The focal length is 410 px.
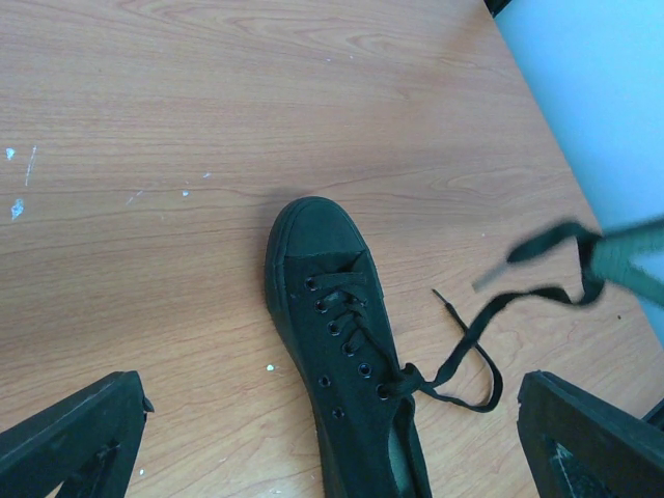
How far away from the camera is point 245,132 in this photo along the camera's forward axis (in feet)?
1.134

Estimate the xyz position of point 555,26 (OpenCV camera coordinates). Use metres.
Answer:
(0.381, -0.376, 0.671)

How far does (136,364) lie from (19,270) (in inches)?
3.38

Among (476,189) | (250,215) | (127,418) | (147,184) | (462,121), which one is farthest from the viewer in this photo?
(462,121)

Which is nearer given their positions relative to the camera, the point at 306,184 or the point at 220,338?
the point at 220,338

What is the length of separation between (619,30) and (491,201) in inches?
14.99

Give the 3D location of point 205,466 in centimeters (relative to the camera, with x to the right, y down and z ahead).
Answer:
(-7.3, 12.8, 24.0)

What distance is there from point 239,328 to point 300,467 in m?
0.100

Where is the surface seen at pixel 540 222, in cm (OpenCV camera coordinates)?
(27.1, -3.7, 51.6)

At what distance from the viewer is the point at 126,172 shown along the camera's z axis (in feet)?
0.928

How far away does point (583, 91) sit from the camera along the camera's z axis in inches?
25.56

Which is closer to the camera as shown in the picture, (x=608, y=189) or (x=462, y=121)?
(x=462, y=121)

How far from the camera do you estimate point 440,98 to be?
513mm

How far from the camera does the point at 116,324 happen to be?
9.66 inches

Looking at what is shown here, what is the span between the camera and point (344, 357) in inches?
10.16

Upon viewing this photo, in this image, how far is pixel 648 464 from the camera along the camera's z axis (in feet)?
0.197

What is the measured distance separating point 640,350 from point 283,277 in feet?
1.678

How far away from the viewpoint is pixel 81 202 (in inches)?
10.28

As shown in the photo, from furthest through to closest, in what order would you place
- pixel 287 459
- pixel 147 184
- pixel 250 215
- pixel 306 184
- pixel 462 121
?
pixel 462 121 > pixel 306 184 > pixel 250 215 > pixel 147 184 > pixel 287 459

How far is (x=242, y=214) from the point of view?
31.5cm

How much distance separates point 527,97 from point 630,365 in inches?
16.35

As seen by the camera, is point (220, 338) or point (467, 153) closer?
point (220, 338)

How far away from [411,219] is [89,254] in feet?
0.917
